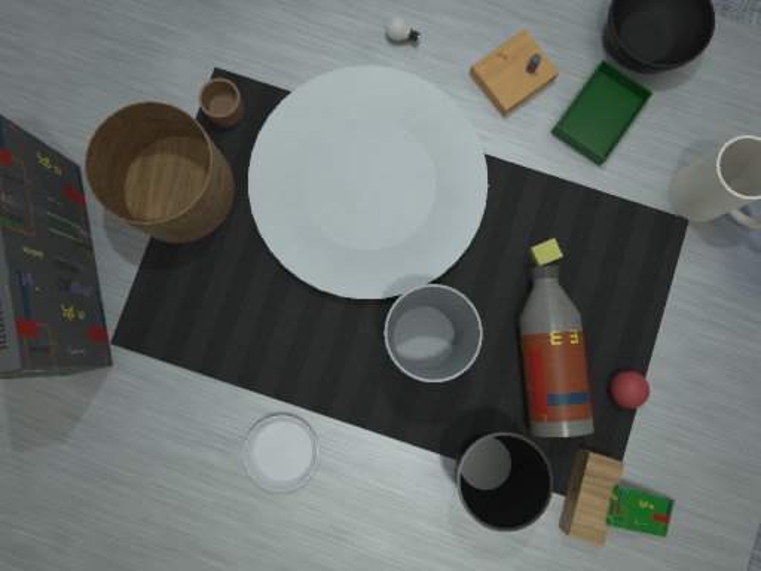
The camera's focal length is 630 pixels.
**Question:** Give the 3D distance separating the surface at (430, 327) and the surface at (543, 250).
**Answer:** 152 millimeters

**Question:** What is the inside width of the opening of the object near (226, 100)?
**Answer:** 39 millimeters

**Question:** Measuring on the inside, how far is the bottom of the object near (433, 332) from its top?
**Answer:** 116 millimeters

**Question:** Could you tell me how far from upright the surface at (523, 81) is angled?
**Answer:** 89 deg

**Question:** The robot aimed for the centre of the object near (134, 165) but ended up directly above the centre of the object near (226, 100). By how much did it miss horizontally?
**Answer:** 107 millimeters

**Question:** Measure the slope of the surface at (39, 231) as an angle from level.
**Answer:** 90 deg

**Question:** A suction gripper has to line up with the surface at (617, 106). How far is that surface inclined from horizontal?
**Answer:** 0 deg

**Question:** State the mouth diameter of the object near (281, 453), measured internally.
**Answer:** 76 millimeters

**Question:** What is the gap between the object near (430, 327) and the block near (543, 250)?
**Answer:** 113 millimeters

